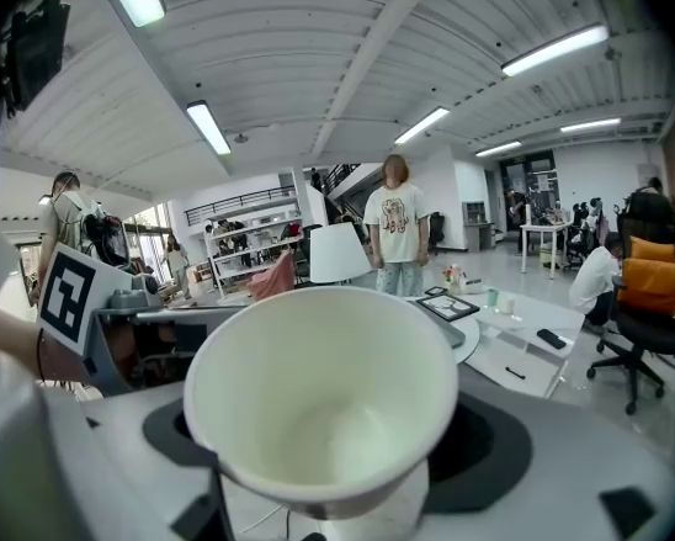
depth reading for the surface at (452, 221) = 4.53 m
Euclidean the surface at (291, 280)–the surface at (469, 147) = 5.64 m
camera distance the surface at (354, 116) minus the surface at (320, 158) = -1.33 m
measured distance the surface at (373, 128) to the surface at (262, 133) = 2.07 m
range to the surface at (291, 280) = 2.58 m
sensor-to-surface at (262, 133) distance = 2.61 m
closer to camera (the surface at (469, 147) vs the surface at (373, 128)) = the surface at (373, 128)
